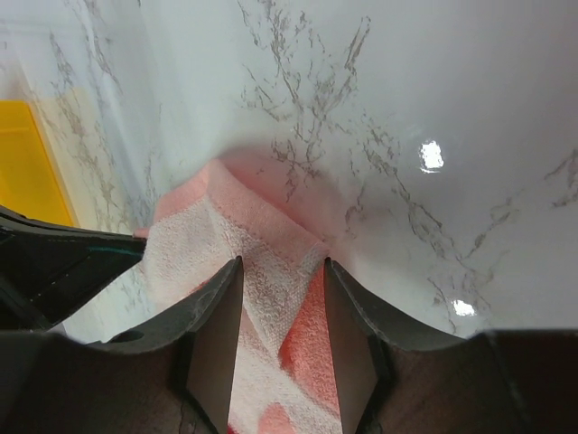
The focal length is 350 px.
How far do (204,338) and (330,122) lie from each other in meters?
0.103

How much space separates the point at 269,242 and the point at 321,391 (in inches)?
3.35

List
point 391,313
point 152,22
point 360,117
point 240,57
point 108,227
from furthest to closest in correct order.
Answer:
point 108,227 → point 152,22 → point 240,57 → point 360,117 → point 391,313

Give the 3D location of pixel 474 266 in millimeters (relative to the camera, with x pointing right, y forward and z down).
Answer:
(67, 126, 17)

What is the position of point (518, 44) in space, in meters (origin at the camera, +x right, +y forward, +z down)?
(0.066, 0.099, -0.049)

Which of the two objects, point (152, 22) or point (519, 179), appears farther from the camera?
point (152, 22)

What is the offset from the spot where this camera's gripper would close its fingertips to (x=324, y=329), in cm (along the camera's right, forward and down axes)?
(2.0, 2.3, 3.4)

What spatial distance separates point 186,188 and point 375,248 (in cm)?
12.4

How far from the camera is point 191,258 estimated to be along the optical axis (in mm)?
208

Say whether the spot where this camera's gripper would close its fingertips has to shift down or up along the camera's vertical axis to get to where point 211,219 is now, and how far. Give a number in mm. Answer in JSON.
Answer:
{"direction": "up", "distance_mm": 20}

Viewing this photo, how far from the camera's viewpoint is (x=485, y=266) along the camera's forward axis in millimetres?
123

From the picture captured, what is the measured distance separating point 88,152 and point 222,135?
0.208 meters

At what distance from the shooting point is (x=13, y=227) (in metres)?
0.210

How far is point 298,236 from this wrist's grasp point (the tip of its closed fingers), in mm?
22

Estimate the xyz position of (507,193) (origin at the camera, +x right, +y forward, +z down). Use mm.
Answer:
(71, 112, -8)

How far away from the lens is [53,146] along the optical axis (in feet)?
1.304

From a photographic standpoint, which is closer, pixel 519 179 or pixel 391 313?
pixel 391 313

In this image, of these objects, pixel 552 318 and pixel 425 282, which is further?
pixel 425 282

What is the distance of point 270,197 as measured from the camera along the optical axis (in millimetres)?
185

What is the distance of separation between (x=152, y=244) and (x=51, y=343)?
0.205 metres

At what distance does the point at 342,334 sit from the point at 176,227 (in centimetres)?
14.7

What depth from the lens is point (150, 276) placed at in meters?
0.232

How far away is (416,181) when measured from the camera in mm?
131

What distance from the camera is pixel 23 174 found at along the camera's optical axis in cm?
39.8

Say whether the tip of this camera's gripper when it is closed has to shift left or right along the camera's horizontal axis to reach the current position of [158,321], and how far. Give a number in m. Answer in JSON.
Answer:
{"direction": "left", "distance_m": 0.029}

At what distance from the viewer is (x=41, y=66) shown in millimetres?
349

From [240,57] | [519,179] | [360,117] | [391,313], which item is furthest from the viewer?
[240,57]
